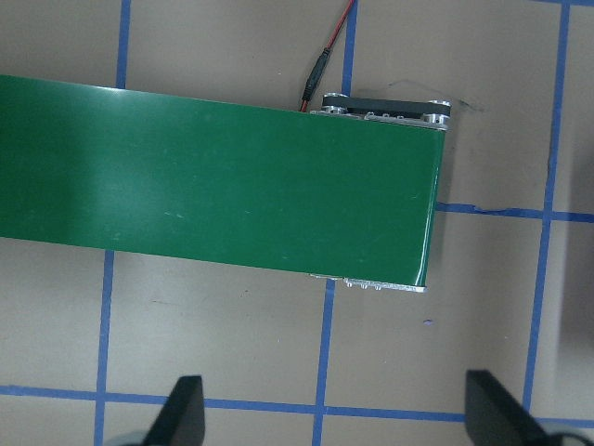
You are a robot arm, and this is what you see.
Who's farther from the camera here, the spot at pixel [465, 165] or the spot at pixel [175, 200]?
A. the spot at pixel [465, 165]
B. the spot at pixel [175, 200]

A.

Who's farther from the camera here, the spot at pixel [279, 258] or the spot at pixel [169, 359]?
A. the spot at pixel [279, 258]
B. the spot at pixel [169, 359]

B.

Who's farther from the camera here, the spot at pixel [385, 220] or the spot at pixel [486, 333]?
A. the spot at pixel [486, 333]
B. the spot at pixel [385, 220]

A.

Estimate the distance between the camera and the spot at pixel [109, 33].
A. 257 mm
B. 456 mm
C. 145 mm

B.

